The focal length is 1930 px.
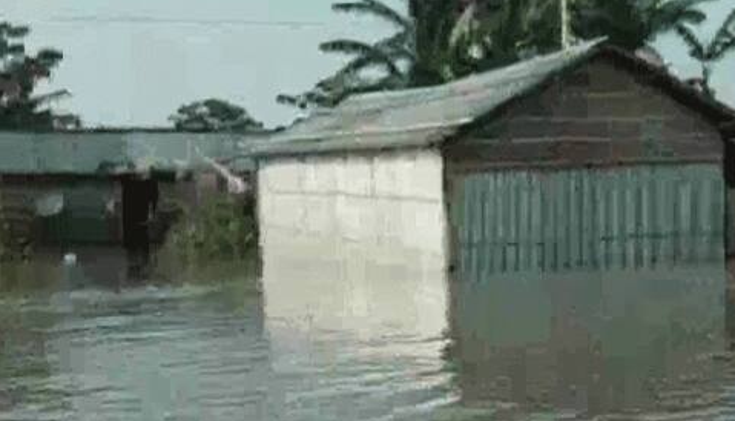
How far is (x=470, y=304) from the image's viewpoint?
75.7 feet

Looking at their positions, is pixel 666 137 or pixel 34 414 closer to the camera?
pixel 34 414

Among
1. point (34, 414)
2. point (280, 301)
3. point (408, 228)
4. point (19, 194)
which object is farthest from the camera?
point (19, 194)

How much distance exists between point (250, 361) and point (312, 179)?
22650mm

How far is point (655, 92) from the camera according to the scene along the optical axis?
29797mm

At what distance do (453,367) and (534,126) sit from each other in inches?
542

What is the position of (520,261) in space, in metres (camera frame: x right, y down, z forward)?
(2.35, 0.79, 29.51)

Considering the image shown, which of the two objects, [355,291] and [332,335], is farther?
[355,291]

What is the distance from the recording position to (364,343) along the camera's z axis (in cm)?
1871

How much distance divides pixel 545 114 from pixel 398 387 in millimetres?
15212

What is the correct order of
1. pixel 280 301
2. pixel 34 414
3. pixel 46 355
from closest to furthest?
1. pixel 34 414
2. pixel 46 355
3. pixel 280 301

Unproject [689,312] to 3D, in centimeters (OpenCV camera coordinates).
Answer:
(357, 113, 2128)

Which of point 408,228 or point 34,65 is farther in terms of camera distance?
point 34,65

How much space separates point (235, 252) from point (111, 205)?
33.4 ft

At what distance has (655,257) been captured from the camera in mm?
29942

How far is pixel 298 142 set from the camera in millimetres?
40168

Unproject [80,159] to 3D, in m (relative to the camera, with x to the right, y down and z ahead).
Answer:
(-7.45, -1.33, 50.34)

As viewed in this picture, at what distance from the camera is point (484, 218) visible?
28984 millimetres

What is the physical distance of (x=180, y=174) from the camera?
160 ft

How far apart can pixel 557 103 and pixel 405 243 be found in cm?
396

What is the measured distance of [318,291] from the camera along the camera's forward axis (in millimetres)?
28056

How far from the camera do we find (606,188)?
97.7ft

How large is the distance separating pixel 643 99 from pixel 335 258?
10033mm
